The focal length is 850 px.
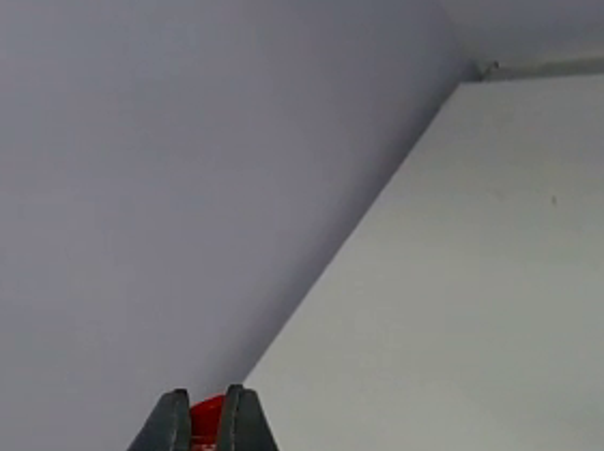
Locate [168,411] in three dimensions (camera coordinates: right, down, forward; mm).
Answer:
(-21, 29, 131)

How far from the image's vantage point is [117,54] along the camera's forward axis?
63.0 centimetres

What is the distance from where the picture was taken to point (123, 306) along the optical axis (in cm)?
64.4

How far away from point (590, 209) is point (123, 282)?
1.122 feet

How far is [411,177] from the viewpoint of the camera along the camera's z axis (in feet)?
2.510

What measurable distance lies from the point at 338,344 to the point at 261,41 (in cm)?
25.3

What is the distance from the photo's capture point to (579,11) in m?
0.720

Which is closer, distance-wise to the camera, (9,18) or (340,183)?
(9,18)

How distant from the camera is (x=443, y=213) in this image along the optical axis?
27.58 inches

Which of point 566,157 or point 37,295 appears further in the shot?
point 566,157

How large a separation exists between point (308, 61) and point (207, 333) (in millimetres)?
245

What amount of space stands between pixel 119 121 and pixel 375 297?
0.783 feet

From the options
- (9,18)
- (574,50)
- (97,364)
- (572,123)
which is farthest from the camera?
(574,50)

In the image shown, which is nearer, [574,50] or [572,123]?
[572,123]

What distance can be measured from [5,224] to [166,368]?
174mm

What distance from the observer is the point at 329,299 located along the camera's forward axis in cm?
70.9

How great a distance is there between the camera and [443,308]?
619 millimetres

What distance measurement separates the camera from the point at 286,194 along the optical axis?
728mm

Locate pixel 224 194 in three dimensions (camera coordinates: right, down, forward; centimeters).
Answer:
(-6.3, -2.4, 69.2)

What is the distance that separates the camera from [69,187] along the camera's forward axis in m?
0.613

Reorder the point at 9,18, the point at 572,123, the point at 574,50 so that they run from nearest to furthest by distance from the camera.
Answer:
1. the point at 9,18
2. the point at 572,123
3. the point at 574,50

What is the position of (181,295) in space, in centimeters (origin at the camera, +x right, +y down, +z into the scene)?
(-9.7, 5.6, 67.4)

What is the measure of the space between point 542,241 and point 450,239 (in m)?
0.083
